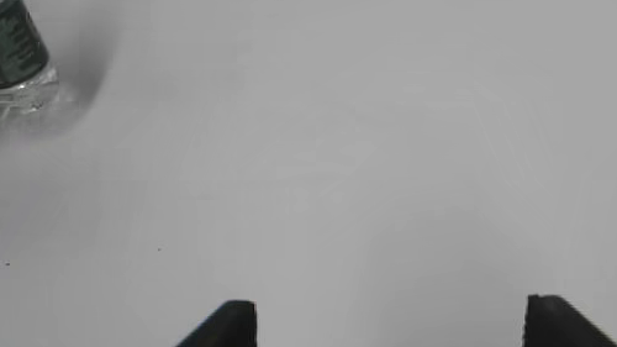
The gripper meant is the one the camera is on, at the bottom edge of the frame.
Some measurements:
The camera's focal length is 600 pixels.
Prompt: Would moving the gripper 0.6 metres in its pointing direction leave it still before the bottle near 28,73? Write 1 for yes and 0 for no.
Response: 0

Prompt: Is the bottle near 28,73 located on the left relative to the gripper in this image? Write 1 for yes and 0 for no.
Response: 1

